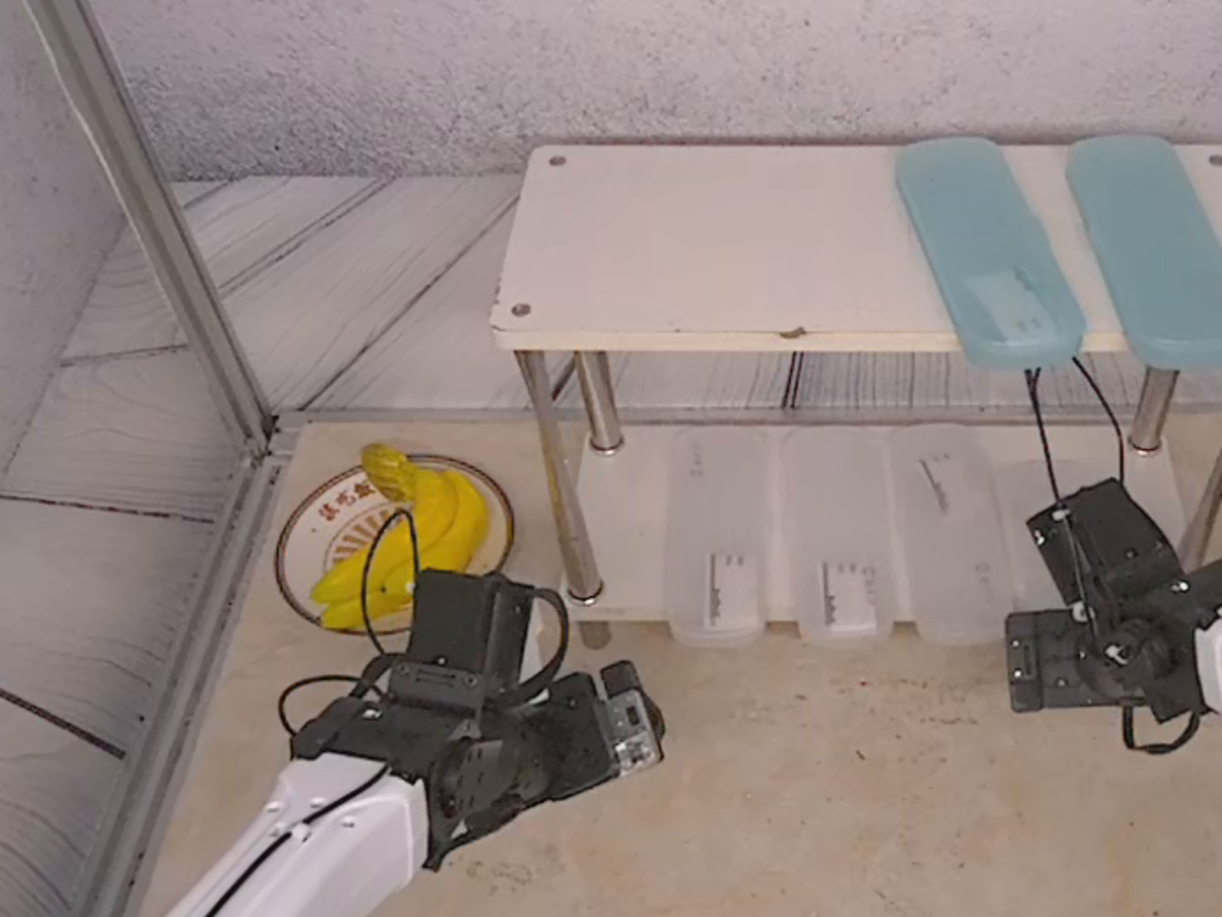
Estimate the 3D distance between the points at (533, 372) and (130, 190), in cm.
44.9
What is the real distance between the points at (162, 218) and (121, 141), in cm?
7.5
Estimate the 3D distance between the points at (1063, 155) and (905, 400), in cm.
39.8
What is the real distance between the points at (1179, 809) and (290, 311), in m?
0.865
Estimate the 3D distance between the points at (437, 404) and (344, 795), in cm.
75.0
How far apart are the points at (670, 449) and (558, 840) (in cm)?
33.6
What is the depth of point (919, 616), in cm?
100.9
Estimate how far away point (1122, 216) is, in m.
0.869
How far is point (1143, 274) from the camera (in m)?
0.821
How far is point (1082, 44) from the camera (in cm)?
99.9
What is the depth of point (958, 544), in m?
1.059
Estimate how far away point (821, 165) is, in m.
0.916
